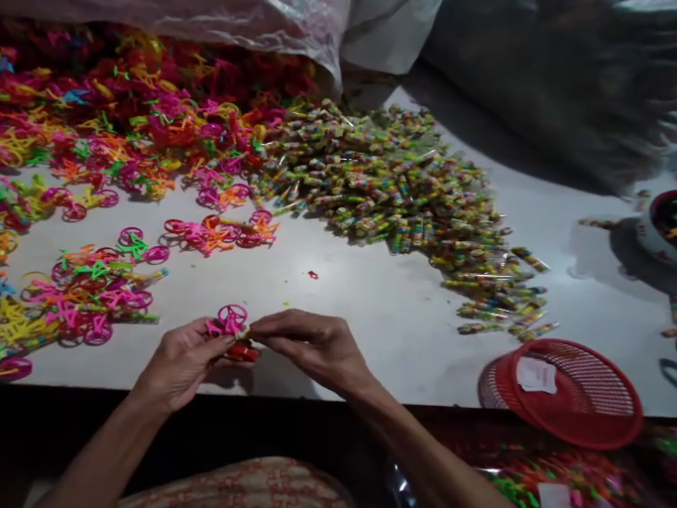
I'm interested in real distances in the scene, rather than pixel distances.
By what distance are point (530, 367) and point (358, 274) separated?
0.248 meters

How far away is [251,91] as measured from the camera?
1.720 ft

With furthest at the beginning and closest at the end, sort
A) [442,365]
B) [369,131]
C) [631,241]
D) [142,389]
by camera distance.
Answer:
[631,241] > [369,131] > [442,365] > [142,389]

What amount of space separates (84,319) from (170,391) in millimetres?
164

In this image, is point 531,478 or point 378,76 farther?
point 378,76

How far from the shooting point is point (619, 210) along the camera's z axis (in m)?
0.697

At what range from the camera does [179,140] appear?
0.434 metres

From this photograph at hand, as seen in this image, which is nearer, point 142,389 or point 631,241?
point 142,389

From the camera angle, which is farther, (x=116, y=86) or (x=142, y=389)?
(x=116, y=86)

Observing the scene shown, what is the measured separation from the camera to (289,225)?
0.460 metres

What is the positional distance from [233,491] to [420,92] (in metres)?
0.959

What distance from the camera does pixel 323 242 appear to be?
463 millimetres

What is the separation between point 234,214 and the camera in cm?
43.7

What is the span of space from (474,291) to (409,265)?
98mm

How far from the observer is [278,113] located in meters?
0.510

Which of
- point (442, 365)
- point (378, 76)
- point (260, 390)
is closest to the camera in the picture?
point (260, 390)

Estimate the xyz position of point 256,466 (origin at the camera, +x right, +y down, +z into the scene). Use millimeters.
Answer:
(-83, 300, 301)

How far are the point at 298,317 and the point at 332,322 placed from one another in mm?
31

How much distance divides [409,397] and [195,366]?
255 millimetres

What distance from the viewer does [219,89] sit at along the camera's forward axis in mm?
507

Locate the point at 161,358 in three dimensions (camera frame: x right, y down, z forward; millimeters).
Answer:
(-149, 119, 233)

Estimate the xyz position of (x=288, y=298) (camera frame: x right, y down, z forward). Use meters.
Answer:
(-0.063, 0.074, 0.391)

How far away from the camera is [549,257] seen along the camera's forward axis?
59.6cm
